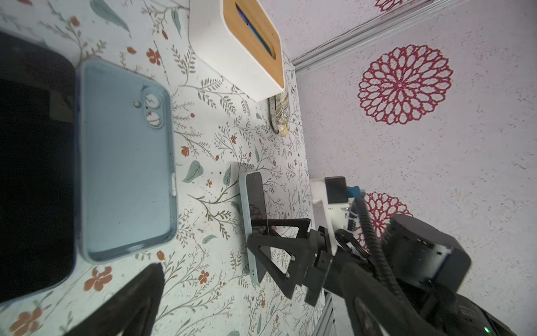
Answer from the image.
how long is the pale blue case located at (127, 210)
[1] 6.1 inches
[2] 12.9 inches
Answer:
1
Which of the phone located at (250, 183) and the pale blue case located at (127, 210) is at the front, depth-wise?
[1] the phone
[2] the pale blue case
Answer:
2
